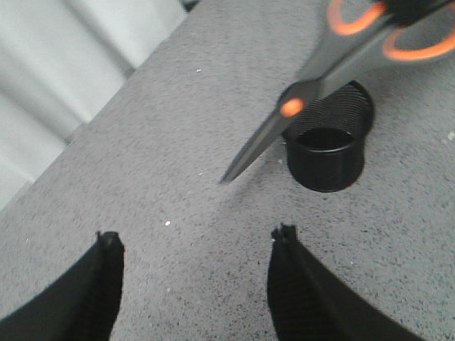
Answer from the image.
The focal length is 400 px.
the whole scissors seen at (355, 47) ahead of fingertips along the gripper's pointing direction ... 13.4 cm
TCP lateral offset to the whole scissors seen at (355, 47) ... Right: 9.1 cm
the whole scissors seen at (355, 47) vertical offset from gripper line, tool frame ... Up: 4.5 cm
